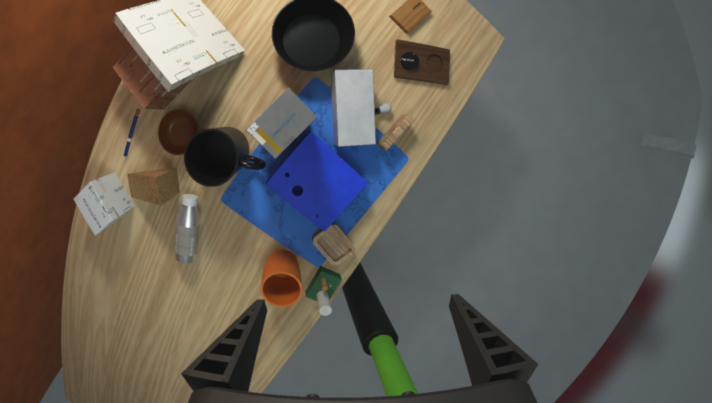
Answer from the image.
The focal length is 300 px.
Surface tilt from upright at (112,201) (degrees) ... 0 degrees
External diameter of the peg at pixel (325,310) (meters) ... 0.023 m
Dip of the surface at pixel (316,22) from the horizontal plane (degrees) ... 0 degrees
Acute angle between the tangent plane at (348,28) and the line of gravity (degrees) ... 16 degrees
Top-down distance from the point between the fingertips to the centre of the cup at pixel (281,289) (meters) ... 0.184 m
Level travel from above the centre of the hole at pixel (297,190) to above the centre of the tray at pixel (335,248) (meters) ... 0.133 m
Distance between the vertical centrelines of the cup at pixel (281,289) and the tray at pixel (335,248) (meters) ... 0.110 m
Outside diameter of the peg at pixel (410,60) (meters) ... 0.035 m
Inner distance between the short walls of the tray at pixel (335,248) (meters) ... 0.061 m
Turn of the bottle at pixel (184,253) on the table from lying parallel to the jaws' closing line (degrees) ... 73 degrees
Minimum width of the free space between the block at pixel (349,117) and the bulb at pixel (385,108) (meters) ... 0.009 m
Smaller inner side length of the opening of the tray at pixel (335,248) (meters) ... 0.041 m
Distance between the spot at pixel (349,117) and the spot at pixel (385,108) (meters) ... 0.082 m
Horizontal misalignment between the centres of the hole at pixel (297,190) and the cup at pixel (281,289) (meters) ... 0.162 m
